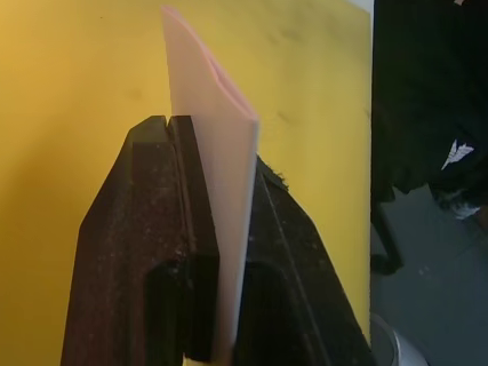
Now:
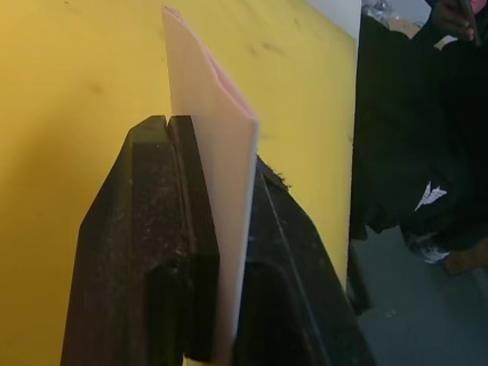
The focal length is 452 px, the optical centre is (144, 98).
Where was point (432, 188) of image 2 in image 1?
[458, 145]
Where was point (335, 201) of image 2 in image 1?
[355, 175]
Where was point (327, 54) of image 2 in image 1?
[341, 33]
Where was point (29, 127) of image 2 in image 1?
[87, 137]
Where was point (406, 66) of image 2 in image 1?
[425, 26]
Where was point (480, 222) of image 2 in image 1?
out of view
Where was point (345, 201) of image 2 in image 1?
[364, 174]
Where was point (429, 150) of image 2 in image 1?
[452, 108]
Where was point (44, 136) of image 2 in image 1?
[100, 143]
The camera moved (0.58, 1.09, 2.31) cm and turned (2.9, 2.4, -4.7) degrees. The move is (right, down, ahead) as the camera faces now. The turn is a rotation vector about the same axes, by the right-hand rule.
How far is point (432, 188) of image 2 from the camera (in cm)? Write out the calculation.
Match in image 1: (458, 145)
Lens distortion: small
Corrected for the turn = (458, 145) rotated by (-2.9, -2.4, 4.7) degrees = (427, 191)
Disparity in x = 427 - 432 = -5 px, too small to triangulate
Estimated depth: about 80.4 cm
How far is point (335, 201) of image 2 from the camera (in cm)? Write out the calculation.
Match in image 1: (355, 175)
Lens distortion: small
Corrected for the turn = (355, 175) rotated by (-2.9, -2.4, 4.7) degrees = (327, 213)
Disparity in y = 213 - 201 = 12 px
Pixels from centre = 213 - 98 = 115 px
Depth = (focal length * move down - pixels from centre * move ahead) / disparity = (452 * 1.09 - 115 * 2.31) / 12 = (492.68 - 265.65) / 12 = 227.03 / 12 = 18.9 cm
